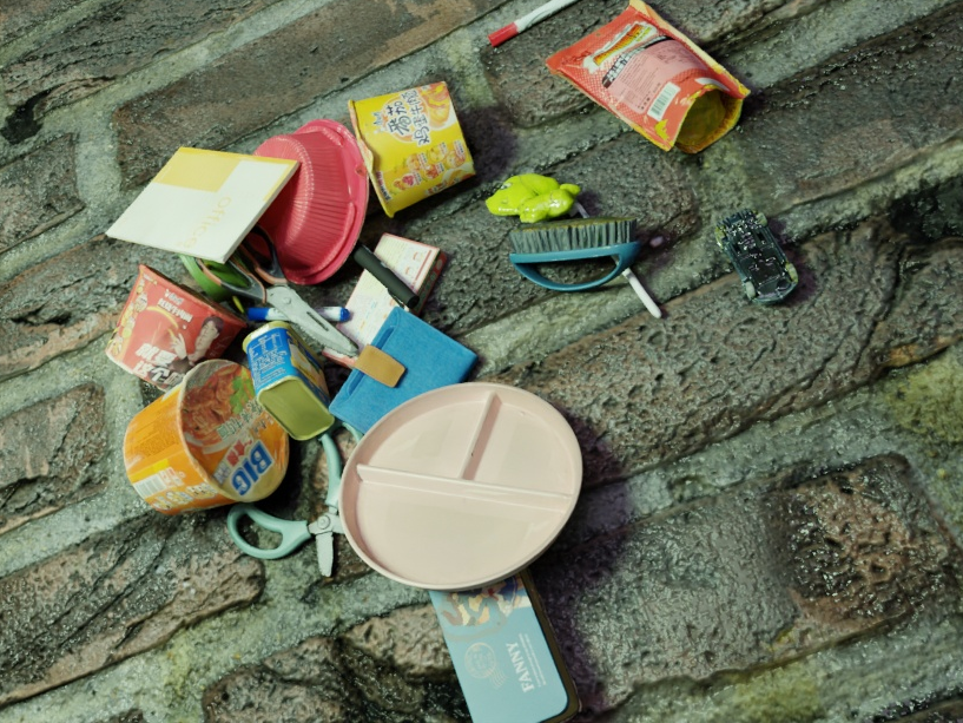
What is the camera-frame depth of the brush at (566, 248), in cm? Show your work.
Edges: (509, 258), (639, 247)
Real span parallel to the image plane: about 13.2 cm
Apparent span = sqrt((639 - 509)^2 + (258 - 247)^2) = 130 px
Focal length: about 1080 px
Depth = focal length * real span / apparent span = 1080 * 13.2 / 130 = 109.7 cm
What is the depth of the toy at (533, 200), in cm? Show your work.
Edges: (496, 190), (569, 210)
Real span parallel to the image plane: about 8.1 cm
Apparent span = sqrt((569 - 496)^2 + (210 - 190)^2) = 76 px
Depth = focal length * real span / apparent span = 1080 * 8.1 / 76 = 115.1 cm
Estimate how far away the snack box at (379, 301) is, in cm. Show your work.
Edges: (417, 241), (351, 367)
Real span parallel to the image plane: about 15.5 cm
Apparent span = sqrt((417 - 351)^2 + (367 - 241)^2) = 142 px
Depth = focal length * real span / apparent span = 1080 * 15.5 / 142 = 117.9 cm
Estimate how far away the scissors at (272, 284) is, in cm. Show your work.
Edges: (208, 259), (350, 358)
Real span parallel to the image plane: about 18.5 cm
Apparent span = sqrt((350 - 208)^2 + (358 - 259)^2) = 173 px
Depth = focal length * real span / apparent span = 1080 * 18.5 / 173 = 115.5 cm
